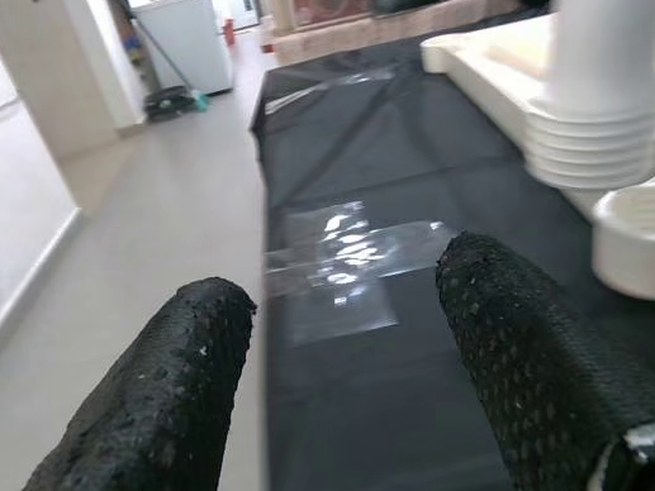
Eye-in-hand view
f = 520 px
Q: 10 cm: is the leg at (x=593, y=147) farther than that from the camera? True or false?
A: true
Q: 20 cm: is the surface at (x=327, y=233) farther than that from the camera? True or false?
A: true
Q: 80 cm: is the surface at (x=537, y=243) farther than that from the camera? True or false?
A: false
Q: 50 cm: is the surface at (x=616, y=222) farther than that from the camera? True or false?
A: false
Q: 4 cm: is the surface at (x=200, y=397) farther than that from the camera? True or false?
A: true
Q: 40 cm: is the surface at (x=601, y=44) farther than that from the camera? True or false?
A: false
